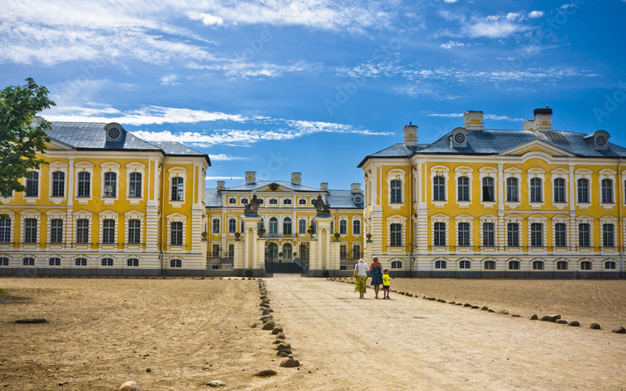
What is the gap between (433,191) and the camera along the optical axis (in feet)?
147

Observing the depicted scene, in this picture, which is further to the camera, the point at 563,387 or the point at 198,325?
the point at 198,325

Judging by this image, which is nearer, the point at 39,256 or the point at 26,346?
the point at 26,346

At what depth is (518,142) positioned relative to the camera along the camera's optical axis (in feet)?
155

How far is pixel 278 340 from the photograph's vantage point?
1056 centimetres

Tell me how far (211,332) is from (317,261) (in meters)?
30.8

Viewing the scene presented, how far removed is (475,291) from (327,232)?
16.8m

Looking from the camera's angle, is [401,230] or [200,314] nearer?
[200,314]

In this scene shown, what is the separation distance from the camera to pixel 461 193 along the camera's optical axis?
149 ft

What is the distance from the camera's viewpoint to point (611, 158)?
4604 centimetres

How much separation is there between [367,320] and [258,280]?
2345 centimetres

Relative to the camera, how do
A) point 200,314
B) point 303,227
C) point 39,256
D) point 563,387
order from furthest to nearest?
point 303,227 > point 39,256 > point 200,314 > point 563,387

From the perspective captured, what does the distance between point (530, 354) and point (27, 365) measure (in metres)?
7.37

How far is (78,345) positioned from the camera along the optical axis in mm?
10211

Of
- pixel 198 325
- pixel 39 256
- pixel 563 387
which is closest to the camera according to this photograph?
pixel 563 387

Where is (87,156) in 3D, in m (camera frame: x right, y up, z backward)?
(-16.50, 2.85, -45.10)

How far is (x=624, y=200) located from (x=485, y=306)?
34.2 m

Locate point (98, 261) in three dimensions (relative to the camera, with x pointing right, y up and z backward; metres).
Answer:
(-15.53, -4.73, -44.74)

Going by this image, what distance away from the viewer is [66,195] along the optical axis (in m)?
44.9

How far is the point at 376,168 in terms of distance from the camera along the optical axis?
46350 millimetres

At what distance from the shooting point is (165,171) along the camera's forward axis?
4701 cm

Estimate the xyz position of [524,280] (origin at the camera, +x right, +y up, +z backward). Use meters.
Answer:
(13.70, -5.49, -39.98)

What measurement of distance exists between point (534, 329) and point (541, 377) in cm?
530
